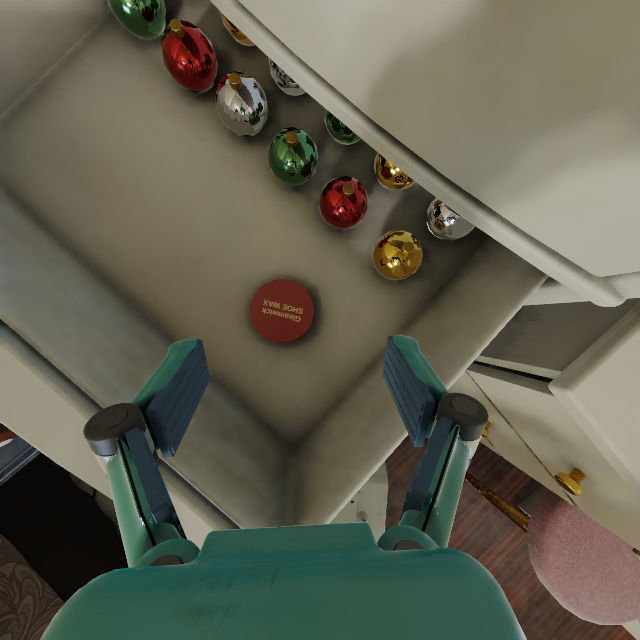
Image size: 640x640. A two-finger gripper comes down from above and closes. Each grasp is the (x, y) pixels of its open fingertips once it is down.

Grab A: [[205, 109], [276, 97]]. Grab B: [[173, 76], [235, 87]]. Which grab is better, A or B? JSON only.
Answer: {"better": "A", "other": "finger_hits_object"}

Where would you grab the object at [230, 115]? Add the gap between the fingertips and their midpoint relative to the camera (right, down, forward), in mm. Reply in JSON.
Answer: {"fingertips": [[207, 114], [276, 98]], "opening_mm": 75, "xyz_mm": [-82, -225, 295]}

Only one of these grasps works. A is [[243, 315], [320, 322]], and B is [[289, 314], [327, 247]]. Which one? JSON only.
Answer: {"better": "A", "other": "finger_hits_object"}

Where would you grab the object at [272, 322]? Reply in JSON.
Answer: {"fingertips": [[266, 346], [299, 276]]}

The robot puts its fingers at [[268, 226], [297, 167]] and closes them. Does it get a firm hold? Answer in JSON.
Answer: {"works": false, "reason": "finger_hits_object"}

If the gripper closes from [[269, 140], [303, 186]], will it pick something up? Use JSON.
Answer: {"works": true}

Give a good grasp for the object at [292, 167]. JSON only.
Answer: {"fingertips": [[261, 142], [323, 173]]}

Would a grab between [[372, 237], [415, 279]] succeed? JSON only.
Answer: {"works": true}

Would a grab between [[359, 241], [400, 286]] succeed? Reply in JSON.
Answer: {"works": false, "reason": "slips"}

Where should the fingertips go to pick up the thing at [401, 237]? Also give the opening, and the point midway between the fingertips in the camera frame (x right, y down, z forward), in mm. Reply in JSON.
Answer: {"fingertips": [[375, 228], [414, 284]], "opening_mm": 74, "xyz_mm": [82, -69, 305]}

